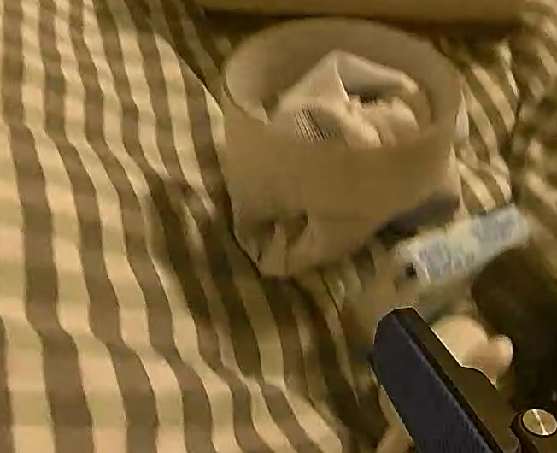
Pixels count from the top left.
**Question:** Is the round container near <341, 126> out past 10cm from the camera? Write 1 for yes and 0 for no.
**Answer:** 1

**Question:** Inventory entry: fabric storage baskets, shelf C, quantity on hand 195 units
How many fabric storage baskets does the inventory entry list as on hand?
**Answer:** 195 units

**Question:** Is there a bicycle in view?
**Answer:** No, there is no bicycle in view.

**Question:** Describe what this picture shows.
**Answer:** A soft round container with crumpled cloth in it sits on checked fabric, with a few blurry items beside it and part of a dark gripper at the lower right.

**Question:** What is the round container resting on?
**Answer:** It is resting on a checked cloth.

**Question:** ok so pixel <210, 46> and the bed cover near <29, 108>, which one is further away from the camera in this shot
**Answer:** pixel <210, 46>

